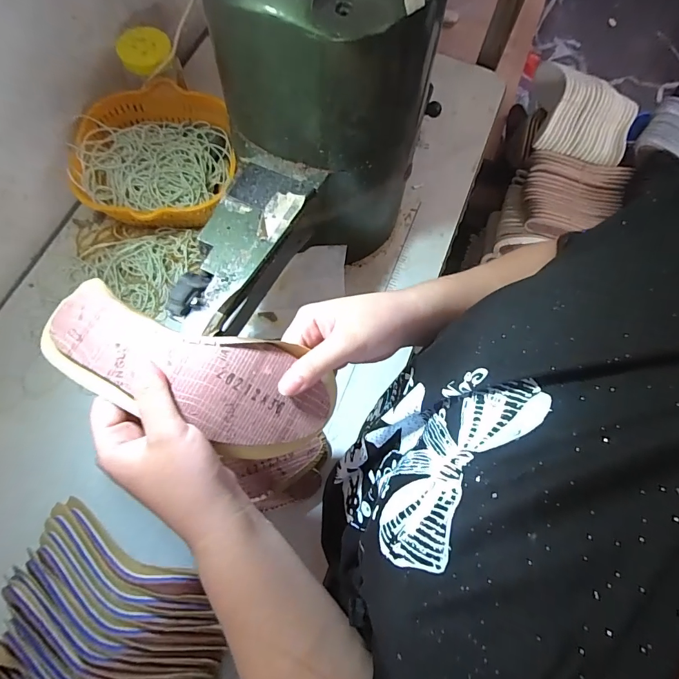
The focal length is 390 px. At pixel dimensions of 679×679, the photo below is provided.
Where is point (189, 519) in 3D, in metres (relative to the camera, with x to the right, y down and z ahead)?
(-0.094, 0.112, 0.245)

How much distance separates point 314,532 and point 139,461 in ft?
0.829

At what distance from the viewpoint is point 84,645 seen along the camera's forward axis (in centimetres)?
34.6

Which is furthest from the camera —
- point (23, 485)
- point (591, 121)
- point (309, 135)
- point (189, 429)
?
point (591, 121)

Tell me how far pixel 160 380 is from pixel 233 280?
0.119m

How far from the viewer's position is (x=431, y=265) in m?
0.567

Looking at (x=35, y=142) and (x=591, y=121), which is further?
(x=591, y=121)

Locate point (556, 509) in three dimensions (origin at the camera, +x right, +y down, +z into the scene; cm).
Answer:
(9.2, 7.2, 16.5)

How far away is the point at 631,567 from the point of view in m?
0.142

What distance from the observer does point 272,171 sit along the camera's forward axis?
383 mm

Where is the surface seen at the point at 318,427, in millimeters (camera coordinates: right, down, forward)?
(-17, 70, 312)

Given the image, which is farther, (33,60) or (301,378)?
(33,60)

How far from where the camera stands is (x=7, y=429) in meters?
0.463

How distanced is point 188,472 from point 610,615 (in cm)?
22.0

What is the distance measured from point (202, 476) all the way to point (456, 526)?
156 millimetres

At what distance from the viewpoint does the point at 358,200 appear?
21.42 inches

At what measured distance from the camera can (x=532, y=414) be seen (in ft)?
0.673

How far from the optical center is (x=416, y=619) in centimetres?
18.6

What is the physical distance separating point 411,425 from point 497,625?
154 mm

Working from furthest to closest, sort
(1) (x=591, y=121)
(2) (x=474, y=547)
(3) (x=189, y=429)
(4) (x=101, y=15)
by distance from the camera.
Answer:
(1) (x=591, y=121)
(4) (x=101, y=15)
(3) (x=189, y=429)
(2) (x=474, y=547)

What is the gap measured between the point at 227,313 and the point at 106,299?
92 millimetres

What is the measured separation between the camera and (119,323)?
0.287 m
